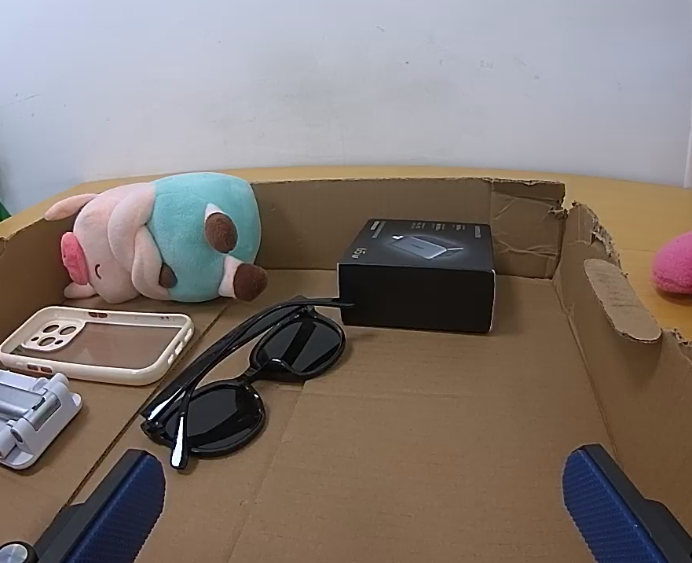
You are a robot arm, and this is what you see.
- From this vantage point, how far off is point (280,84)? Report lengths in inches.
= 32.6
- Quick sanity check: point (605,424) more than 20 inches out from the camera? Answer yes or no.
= no
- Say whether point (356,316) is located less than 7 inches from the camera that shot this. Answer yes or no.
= no
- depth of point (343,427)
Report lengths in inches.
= 9.0
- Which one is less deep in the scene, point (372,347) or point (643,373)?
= point (643,373)
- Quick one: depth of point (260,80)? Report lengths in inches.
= 32.7
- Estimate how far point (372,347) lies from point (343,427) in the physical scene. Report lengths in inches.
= 2.9
